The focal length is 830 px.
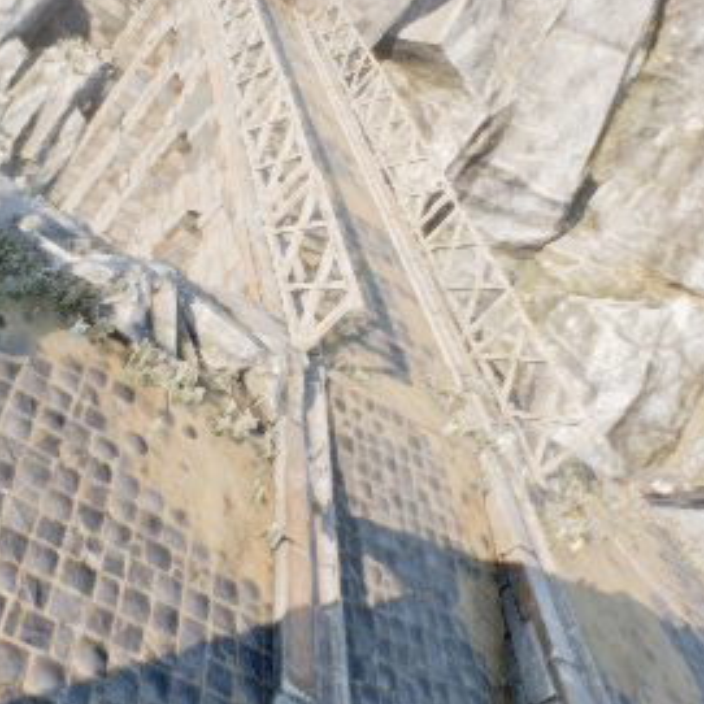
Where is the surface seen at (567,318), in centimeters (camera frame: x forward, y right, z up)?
(2705, 661, 122)

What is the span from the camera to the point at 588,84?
2741 cm

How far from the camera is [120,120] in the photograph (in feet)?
73.2

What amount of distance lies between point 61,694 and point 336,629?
8.69ft

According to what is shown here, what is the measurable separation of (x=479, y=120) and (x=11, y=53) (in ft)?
48.4

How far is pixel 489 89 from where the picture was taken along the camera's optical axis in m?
27.2

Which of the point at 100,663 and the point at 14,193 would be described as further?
the point at 14,193

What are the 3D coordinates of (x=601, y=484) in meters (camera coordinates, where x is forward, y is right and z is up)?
(14.40, 3.97, -2.06)

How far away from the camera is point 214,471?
7501 mm

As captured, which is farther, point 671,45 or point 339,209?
point 671,45

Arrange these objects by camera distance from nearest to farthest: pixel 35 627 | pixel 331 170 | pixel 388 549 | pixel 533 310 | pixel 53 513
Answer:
pixel 35 627 → pixel 53 513 → pixel 388 549 → pixel 331 170 → pixel 533 310

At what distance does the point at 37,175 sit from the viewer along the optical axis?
22.8 m

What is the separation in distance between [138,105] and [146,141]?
39.8 inches

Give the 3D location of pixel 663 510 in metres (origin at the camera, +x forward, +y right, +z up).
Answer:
(22.90, 7.84, -3.91)

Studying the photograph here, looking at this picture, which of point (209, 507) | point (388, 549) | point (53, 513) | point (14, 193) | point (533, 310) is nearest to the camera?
point (53, 513)

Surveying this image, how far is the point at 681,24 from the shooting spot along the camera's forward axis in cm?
2827

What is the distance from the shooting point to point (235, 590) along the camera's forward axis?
6.72 meters

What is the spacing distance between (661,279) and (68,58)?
751 inches

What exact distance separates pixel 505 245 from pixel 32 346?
22.8 meters

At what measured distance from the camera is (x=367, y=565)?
8.90 m

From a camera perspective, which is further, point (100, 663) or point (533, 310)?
point (533, 310)

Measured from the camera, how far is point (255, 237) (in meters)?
11.2

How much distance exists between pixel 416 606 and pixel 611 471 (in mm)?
17713
